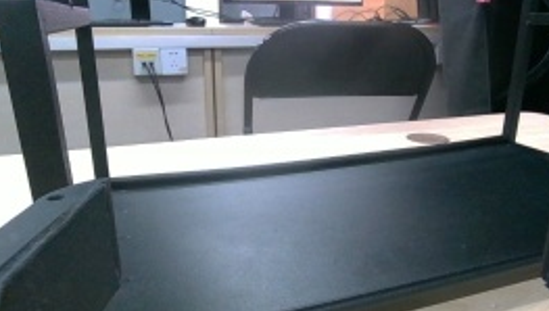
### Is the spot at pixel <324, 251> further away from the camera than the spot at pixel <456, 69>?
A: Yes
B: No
B

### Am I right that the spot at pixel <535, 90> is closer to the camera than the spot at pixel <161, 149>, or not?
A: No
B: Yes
A

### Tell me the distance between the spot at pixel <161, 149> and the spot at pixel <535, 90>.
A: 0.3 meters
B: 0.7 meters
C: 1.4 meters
C

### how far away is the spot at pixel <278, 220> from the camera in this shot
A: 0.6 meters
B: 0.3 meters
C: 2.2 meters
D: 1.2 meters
B

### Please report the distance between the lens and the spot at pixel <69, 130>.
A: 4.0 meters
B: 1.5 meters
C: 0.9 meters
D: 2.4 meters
B

